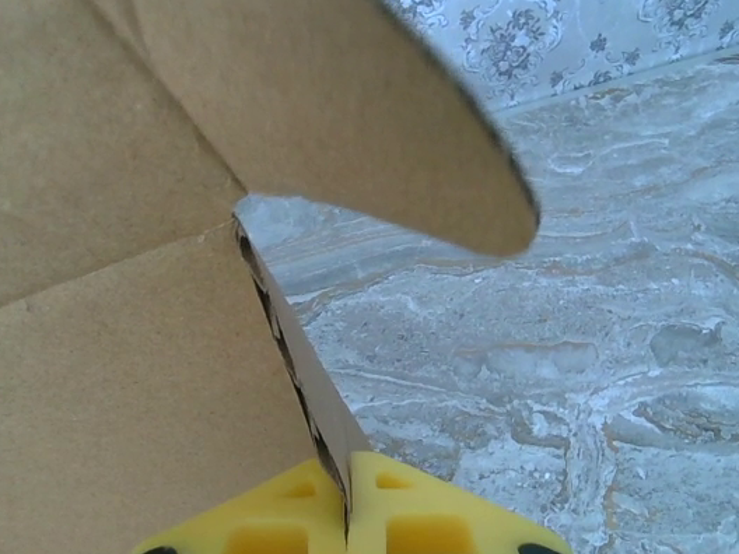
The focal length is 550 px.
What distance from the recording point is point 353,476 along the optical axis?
8.3cm

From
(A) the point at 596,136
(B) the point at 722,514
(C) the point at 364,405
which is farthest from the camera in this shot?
(A) the point at 596,136

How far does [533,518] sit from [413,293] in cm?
13.1

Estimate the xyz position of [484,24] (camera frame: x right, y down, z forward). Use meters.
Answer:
(0.073, -0.162, 0.354)

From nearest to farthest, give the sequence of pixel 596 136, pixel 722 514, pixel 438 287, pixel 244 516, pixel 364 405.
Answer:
pixel 244 516, pixel 722 514, pixel 364 405, pixel 438 287, pixel 596 136

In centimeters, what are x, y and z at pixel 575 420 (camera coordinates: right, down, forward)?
(9.5, 6.6, 25.5)

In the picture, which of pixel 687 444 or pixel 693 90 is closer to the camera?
pixel 687 444

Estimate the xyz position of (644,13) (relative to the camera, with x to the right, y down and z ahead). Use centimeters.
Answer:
(17.9, -17.3, 36.5)

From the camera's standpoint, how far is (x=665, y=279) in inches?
11.26

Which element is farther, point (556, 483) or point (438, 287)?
point (438, 287)

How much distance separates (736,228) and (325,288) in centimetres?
22.4

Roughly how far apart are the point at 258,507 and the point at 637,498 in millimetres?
212

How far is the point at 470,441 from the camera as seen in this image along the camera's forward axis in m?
0.259

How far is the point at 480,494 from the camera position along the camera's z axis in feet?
0.804

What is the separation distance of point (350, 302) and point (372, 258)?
0.109 feet

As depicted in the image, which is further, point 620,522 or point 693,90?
point 693,90

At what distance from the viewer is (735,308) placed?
270mm

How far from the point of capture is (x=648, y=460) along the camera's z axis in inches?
9.42

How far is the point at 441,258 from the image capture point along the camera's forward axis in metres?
0.323

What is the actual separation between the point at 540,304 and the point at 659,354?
59 mm

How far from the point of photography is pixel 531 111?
37.6 centimetres

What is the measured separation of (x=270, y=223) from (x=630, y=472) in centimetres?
25.3

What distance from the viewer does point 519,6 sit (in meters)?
0.348
